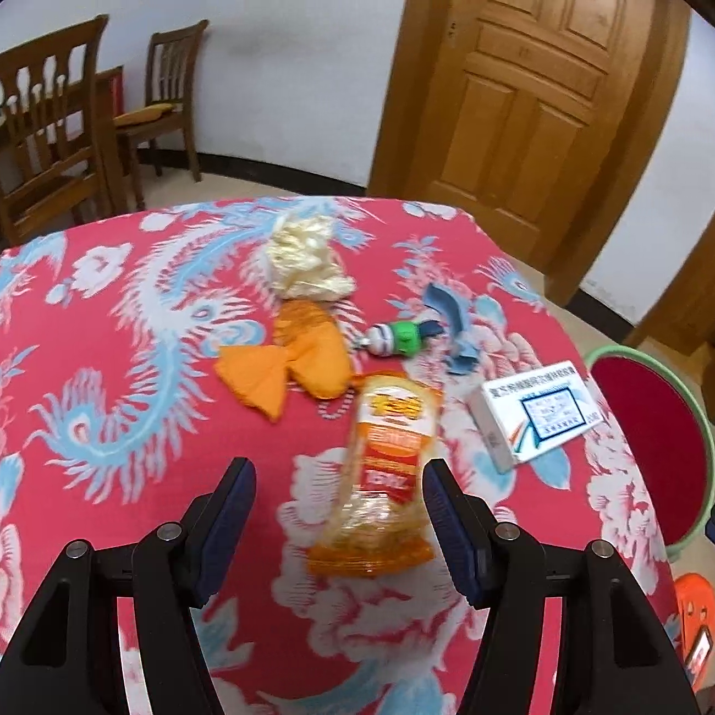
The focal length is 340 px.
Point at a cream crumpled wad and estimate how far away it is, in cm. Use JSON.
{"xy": [306, 264], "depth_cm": 18.3}
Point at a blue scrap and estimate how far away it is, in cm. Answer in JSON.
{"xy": [452, 325], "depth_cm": 22.5}
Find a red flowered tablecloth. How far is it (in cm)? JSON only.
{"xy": [75, 385], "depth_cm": 15.9}
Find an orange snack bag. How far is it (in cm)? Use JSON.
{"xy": [383, 473], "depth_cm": 13.8}
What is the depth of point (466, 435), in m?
0.179
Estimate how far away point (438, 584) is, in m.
0.130
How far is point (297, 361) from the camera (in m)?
0.173
